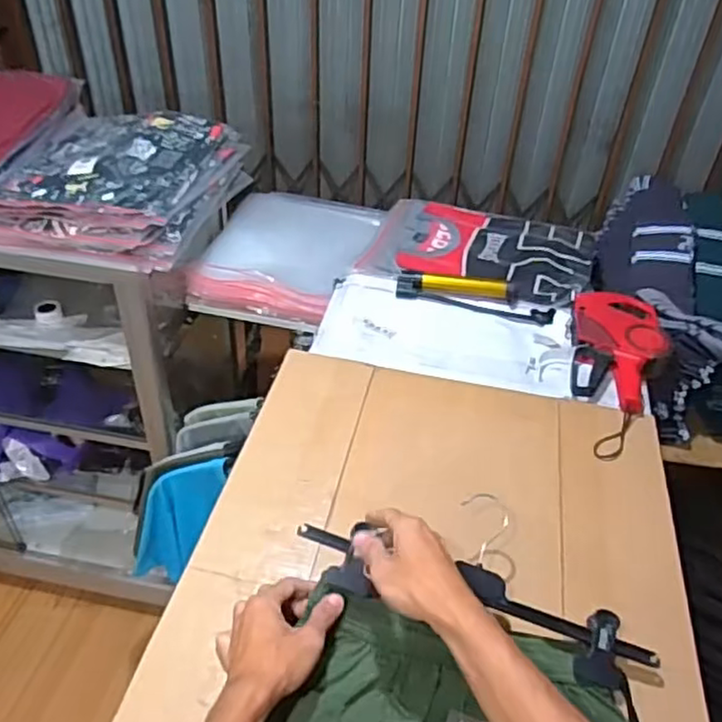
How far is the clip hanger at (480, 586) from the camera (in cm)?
65.8
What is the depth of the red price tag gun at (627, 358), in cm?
91.0
